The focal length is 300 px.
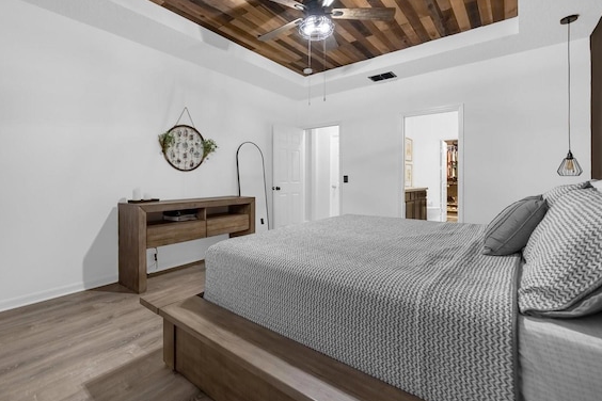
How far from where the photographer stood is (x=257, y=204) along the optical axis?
186 inches

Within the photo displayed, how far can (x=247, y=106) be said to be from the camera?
447 centimetres

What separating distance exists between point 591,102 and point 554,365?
3.60 m

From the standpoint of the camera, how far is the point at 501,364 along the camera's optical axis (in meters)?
0.86

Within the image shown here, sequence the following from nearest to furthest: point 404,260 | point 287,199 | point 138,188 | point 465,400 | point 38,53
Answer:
point 465,400, point 404,260, point 38,53, point 138,188, point 287,199

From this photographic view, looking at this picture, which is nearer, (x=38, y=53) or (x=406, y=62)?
(x=38, y=53)

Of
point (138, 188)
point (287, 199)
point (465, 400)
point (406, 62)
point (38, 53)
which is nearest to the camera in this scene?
point (465, 400)

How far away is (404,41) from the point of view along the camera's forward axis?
360 cm

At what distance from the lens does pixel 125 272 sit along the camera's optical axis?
9.49 feet

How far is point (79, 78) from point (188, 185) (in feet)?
5.04

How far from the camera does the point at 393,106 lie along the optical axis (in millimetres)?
4422

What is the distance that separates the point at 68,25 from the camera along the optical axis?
8.55 ft

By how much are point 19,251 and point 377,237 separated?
285cm

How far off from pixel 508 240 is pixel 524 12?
2.49 m

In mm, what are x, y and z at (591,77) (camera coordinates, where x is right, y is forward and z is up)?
(2922, 3165, 1247)

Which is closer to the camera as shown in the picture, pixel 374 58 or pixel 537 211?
pixel 537 211

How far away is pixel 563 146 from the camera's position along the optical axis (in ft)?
11.1

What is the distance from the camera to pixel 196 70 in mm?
3723

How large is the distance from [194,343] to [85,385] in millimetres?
610

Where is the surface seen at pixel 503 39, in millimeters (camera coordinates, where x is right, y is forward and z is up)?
(2127, 3257, 1700)

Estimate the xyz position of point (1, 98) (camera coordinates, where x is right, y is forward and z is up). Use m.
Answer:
(-2.38, 2.26, 0.81)

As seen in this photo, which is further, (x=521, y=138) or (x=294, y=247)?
(x=521, y=138)

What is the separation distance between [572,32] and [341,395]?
4018 millimetres
